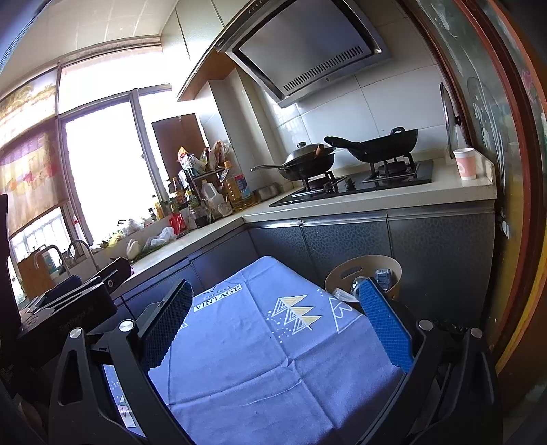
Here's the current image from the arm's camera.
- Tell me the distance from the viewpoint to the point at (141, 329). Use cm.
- 6.9 cm.
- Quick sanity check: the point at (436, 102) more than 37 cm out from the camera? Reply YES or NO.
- YES.
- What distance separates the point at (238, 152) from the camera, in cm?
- 143.7 cm.
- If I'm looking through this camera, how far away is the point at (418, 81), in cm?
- 65.8 cm.
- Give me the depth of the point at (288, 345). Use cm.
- 35.5 cm.
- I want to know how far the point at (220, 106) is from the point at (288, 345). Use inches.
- 60.7 in.
